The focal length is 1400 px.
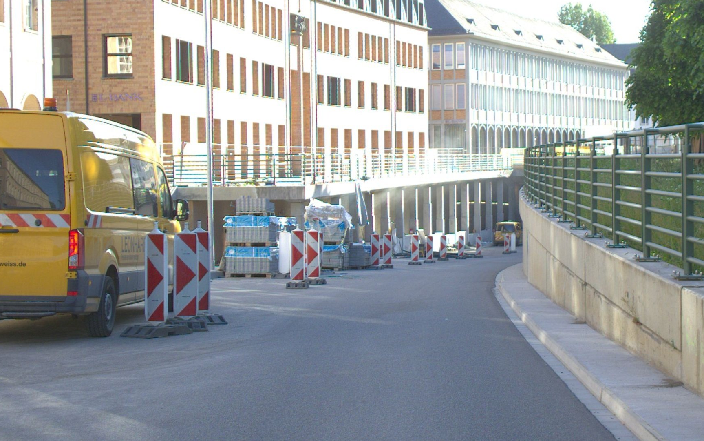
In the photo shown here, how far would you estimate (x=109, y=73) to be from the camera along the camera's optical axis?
220 feet

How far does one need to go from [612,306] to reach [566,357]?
1.48 metres

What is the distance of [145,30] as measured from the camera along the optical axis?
66496 millimetres

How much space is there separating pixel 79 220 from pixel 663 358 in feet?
20.9

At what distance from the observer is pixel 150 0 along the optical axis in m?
66.4

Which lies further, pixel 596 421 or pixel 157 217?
pixel 157 217

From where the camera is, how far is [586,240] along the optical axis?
17.8 meters

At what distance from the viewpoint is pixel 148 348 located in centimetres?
1462

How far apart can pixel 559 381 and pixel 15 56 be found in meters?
41.6

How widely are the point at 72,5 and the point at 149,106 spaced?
6.15m

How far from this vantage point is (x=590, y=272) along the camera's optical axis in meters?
17.2

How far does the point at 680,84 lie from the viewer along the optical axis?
176 feet

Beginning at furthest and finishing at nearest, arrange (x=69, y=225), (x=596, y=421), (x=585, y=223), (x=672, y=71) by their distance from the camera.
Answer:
(x=672, y=71) > (x=585, y=223) > (x=69, y=225) > (x=596, y=421)

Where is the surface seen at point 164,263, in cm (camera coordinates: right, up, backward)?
(-218, -50, -1621)

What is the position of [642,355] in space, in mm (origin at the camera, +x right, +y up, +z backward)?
(2674, -1229, -12865)

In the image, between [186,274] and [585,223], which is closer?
[186,274]

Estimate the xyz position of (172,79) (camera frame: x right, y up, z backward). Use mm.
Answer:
(-8597, 6704, -66966)

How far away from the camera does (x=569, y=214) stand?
22964 millimetres

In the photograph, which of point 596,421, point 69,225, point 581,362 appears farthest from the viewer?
point 69,225

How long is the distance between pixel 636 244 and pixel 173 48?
177 ft

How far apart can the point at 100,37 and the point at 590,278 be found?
52811 millimetres

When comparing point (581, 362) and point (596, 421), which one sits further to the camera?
point (581, 362)

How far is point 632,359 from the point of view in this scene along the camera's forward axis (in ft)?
41.1
